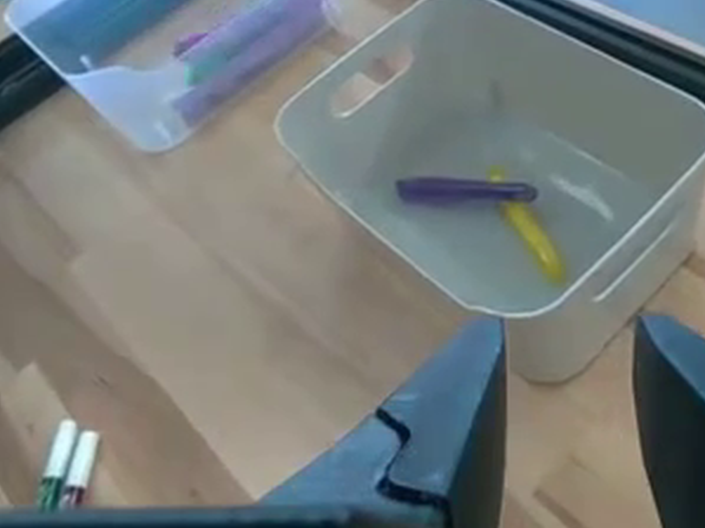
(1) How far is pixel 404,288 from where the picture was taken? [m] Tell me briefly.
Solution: The range from the camera to pixel 404,288 is 0.419 m.
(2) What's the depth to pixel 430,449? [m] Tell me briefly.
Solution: The photo places pixel 430,449 at a depth of 0.068 m.
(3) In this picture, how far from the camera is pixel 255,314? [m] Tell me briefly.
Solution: Pixel 255,314 is at a depth of 0.445 m.
